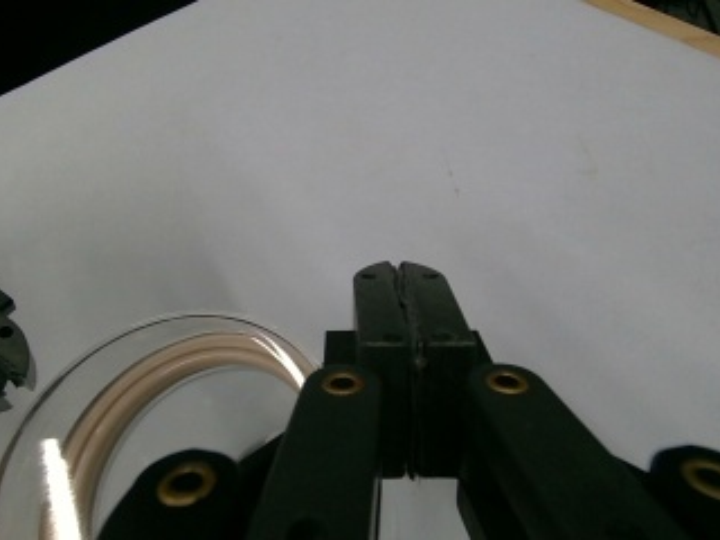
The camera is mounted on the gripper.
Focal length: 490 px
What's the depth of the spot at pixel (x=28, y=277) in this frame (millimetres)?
Looks like 282 millimetres.
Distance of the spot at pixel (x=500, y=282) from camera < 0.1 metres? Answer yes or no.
No
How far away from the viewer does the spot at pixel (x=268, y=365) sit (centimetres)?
That's 13.0 centimetres.
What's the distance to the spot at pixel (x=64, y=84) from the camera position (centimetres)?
I'd say 38.8 centimetres.
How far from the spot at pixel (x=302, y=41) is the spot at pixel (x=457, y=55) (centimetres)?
About 12.1 centimetres, straight-line.
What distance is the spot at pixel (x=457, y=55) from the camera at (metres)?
It's roughly 0.338 metres from the lens.
